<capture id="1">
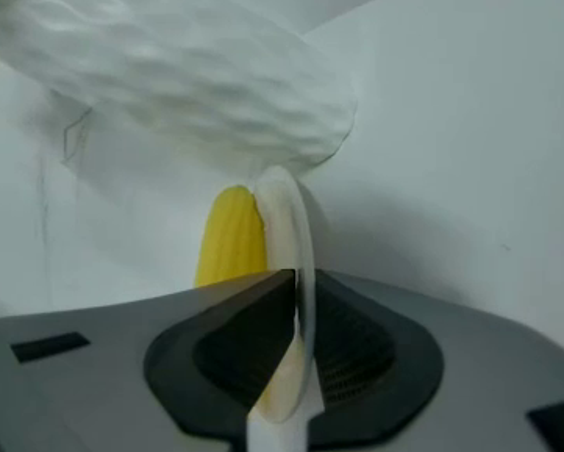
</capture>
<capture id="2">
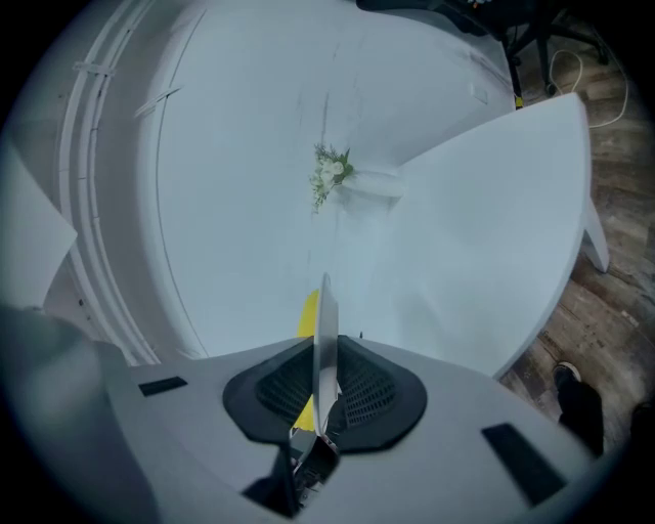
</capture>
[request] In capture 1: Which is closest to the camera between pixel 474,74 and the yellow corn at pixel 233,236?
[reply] pixel 474,74
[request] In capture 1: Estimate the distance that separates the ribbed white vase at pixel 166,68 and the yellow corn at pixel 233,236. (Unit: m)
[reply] 0.102
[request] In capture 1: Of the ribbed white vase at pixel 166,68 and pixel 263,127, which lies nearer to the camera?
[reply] ribbed white vase at pixel 166,68
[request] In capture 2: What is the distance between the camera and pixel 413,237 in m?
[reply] 0.380
